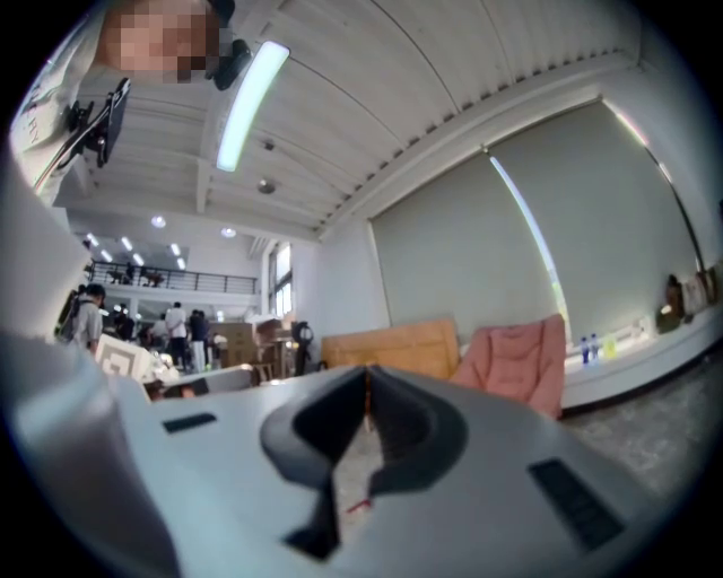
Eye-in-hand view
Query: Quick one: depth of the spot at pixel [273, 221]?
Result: 2.49 m
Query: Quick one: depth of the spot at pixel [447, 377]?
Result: 1.25 m
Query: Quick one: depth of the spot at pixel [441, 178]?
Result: 1.71 m
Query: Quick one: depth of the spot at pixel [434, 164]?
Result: 1.62 m
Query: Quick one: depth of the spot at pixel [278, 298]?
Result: 4.62 m
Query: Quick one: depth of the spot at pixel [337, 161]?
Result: 1.78 m
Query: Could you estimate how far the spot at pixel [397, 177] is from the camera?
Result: 1.93 m
